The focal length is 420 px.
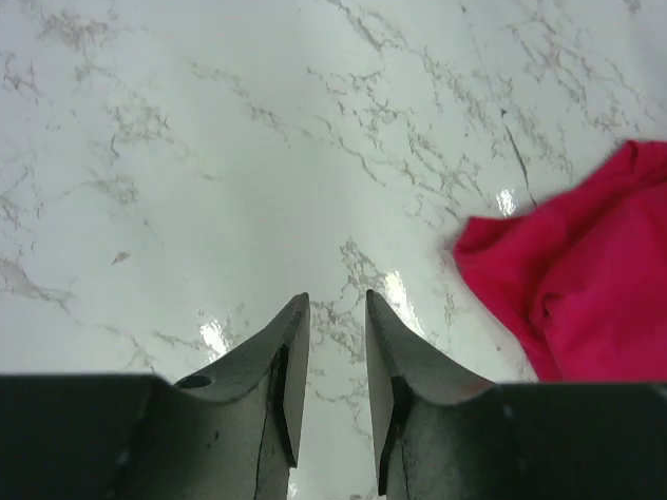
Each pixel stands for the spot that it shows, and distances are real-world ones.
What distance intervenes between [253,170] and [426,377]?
0.232 meters

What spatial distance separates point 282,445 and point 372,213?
0.229 m

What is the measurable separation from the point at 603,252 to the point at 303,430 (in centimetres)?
26.2

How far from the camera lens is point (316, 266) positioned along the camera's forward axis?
11.53 inches

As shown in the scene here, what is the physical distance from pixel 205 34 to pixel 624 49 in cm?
33.5

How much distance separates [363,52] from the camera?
296mm

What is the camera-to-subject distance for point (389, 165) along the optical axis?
30.1cm

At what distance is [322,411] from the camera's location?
29.6 cm

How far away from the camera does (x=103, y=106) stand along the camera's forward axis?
265 mm

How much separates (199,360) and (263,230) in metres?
0.098

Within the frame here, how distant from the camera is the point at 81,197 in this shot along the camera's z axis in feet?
0.866

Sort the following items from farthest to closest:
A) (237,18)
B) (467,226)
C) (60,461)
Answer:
1. (467,226)
2. (237,18)
3. (60,461)

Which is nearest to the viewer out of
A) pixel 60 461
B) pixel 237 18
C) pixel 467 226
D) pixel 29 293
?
pixel 60 461

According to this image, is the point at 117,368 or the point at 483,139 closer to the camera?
the point at 117,368

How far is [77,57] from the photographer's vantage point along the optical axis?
262mm

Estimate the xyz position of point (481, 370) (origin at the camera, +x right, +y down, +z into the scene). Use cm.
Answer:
(11.6, 9.4, 31.9)

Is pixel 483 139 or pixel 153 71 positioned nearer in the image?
pixel 153 71

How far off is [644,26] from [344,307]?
0.344 meters

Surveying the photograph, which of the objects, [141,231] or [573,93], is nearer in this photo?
[141,231]

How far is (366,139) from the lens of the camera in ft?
0.978

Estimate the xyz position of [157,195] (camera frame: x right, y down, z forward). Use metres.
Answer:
(-0.115, -0.036, 0.272)

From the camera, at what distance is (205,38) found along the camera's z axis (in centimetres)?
27.6

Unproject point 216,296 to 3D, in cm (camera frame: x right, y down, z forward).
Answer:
(-7.9, 3.2, 28.1)
